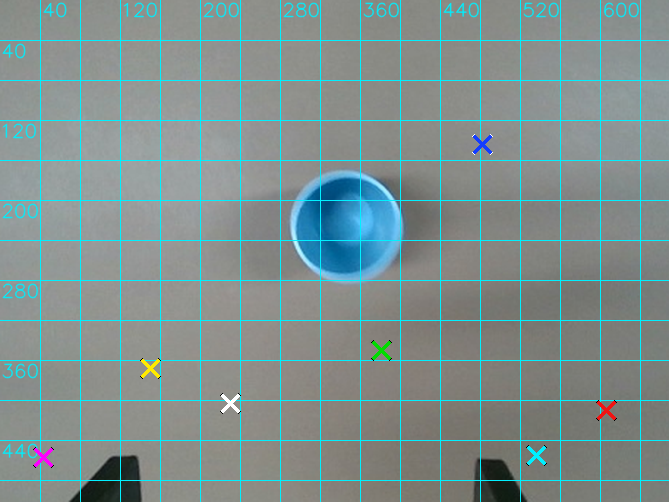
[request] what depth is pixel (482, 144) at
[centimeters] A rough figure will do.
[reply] 49cm
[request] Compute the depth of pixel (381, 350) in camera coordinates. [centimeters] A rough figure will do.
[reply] 52cm
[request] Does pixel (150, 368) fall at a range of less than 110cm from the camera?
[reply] yep
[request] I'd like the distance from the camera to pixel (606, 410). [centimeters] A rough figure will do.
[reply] 52cm
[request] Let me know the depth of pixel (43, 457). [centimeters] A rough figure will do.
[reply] 53cm
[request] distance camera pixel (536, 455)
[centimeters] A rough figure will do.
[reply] 53cm
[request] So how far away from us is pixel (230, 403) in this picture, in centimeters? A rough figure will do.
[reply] 52cm
